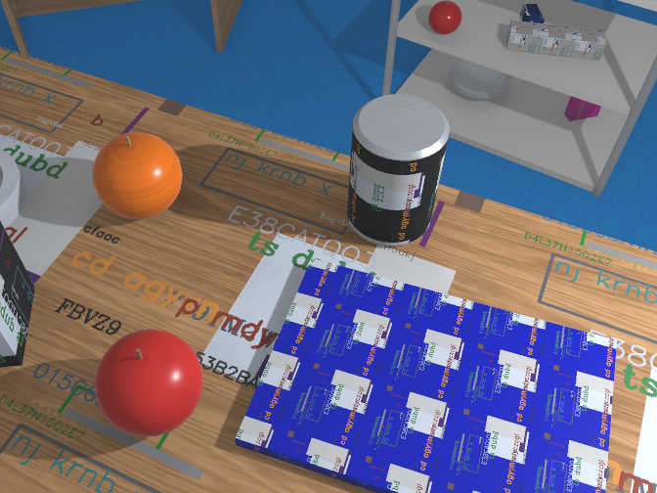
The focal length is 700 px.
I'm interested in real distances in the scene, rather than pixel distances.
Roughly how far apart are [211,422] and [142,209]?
191 millimetres

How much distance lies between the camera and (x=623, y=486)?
1.574 feet

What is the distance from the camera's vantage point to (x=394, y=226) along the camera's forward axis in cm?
57.8

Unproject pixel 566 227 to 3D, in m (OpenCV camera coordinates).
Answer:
(0.208, -0.017, 0.621)

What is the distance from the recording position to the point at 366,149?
526 millimetres

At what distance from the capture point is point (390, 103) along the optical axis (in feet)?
1.810

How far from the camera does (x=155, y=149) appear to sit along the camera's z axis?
57.9 centimetres

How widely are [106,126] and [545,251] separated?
433 mm

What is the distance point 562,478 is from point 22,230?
47.5cm

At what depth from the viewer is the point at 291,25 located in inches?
73.39

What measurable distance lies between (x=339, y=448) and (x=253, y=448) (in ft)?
0.195

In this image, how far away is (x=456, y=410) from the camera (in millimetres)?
499

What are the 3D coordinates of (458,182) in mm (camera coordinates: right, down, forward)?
(278, -138, 1518)

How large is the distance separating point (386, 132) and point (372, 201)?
6.0 centimetres

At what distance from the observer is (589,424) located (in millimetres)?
496

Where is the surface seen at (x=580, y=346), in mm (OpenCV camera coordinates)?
(189, 75, 534)

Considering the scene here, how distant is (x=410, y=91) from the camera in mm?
1680
